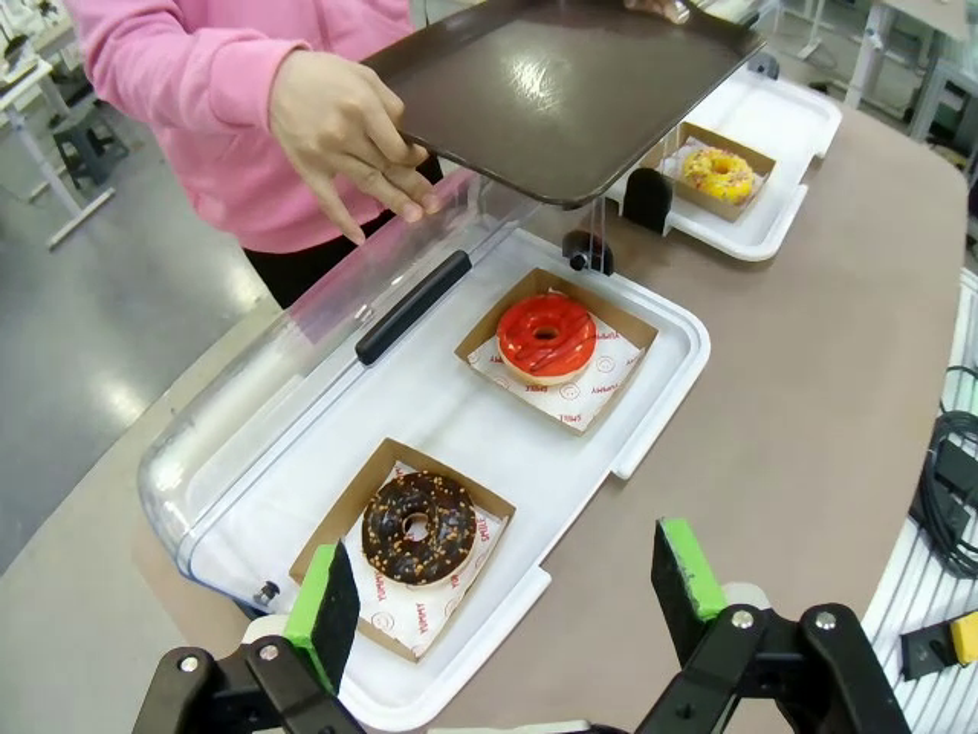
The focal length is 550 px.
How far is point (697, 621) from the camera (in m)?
0.096
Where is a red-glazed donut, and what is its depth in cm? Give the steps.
Position in the image: (547, 332)
Opposite edges: (498, 339), (595, 339)
Size in the image = 595 − 498 = 97 px
Actual size ≈ 8.8 cm
Depth = focal length × actual size ÷ size in the image = 550 × 8.8 ÷ 97 = 49.9 cm
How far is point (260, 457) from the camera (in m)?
0.296
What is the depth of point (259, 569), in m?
0.432
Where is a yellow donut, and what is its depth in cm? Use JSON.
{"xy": [714, 172], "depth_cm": 61.0}
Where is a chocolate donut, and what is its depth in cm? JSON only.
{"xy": [413, 561], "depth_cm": 40.3}
